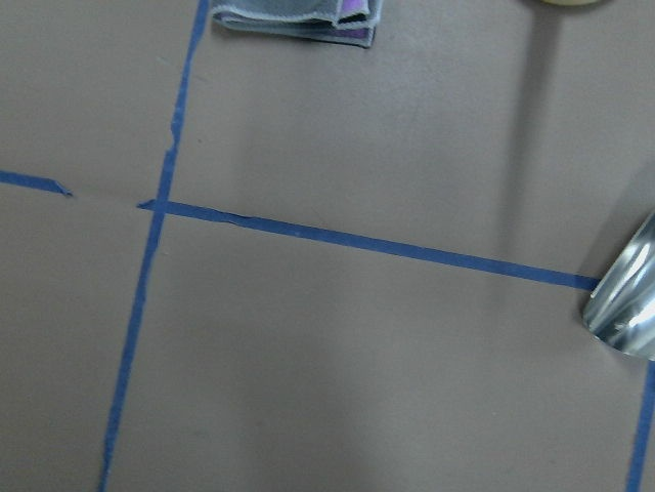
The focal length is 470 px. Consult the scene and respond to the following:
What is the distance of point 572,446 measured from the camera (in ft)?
1.187

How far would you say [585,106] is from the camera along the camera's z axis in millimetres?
371

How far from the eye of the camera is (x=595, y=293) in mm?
354

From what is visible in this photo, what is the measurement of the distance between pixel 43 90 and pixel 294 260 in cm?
25.2

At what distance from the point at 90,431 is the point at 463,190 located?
0.353 metres

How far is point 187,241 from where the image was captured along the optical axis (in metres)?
0.381

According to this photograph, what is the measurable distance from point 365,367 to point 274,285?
96 millimetres

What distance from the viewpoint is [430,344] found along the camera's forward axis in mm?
370

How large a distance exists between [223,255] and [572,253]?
0.274 metres

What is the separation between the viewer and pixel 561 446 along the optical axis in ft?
1.188

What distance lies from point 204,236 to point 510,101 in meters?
0.266

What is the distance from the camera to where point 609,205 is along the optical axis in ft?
1.204

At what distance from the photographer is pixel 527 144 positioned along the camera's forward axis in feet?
1.221

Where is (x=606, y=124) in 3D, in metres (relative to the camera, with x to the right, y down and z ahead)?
(0.217, -0.094, 0.370)

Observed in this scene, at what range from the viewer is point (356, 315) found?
0.373 meters

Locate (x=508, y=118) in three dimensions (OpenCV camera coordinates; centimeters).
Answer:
(14.2, -9.9, 37.4)

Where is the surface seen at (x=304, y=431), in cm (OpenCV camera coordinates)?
(-1.9, 14.6, 37.1)

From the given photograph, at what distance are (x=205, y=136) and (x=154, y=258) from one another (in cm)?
10.7
